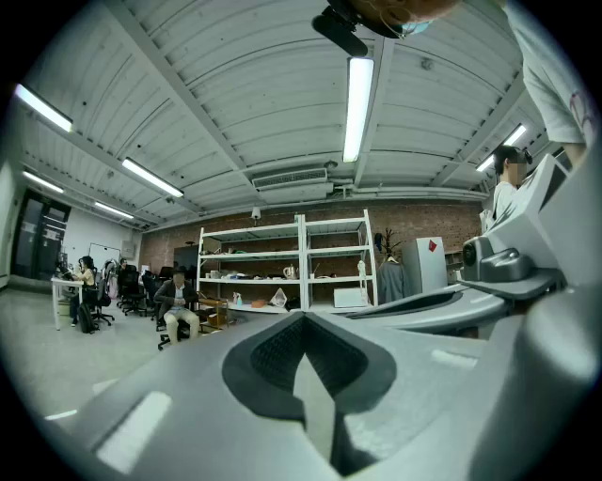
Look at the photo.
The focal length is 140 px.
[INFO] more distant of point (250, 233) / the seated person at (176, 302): Point (250, 233).
